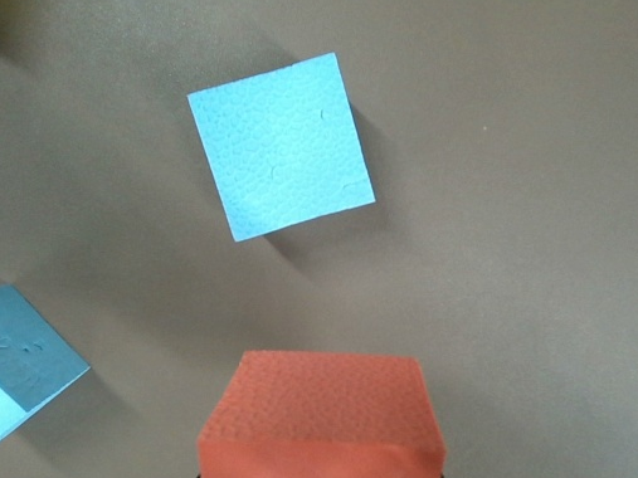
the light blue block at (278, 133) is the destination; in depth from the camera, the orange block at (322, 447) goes farther
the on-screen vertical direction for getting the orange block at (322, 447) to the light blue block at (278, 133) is up
